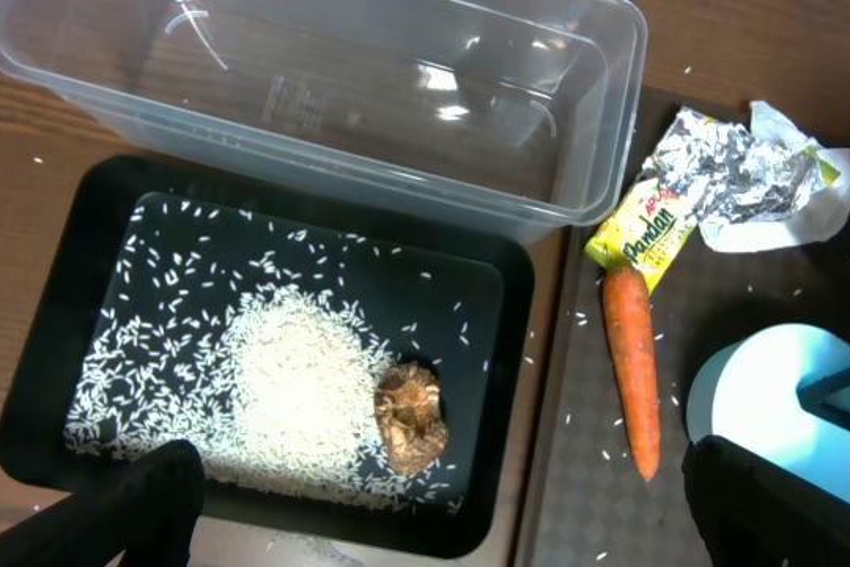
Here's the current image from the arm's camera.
Prompt: If the image were cropped to keep only x >= width / 2, would the carrot at column 625, row 292 be cut out?
Response: no

Prompt: With respect to the carrot at column 625, row 292, does a rightward slide of the gripper in the camera image move it toward it or away from it?
Response: toward it

